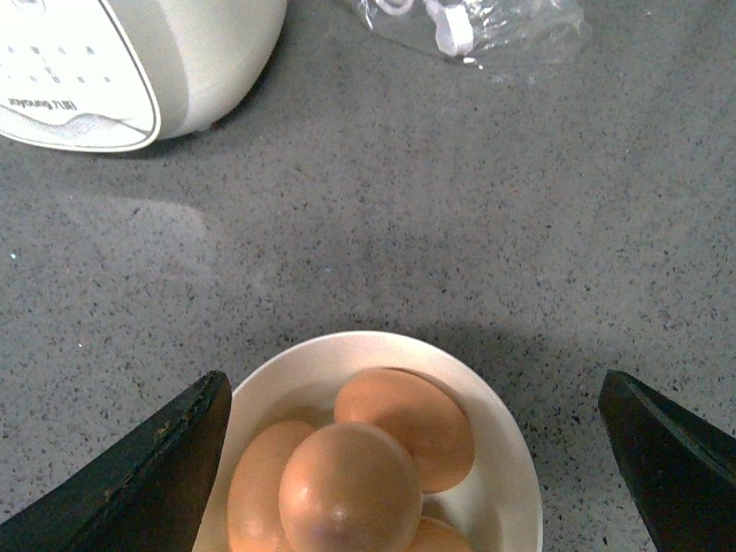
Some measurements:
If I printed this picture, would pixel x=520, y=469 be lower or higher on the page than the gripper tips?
Lower
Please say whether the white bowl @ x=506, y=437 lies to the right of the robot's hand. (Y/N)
Y
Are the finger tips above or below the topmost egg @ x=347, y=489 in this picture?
Above
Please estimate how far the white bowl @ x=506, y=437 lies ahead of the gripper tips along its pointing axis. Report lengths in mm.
34 millimetres
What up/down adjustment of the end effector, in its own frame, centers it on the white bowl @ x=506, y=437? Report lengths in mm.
Down 56 millimetres
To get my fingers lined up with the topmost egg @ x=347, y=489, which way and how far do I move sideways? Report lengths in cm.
Left 1.3 centimetres
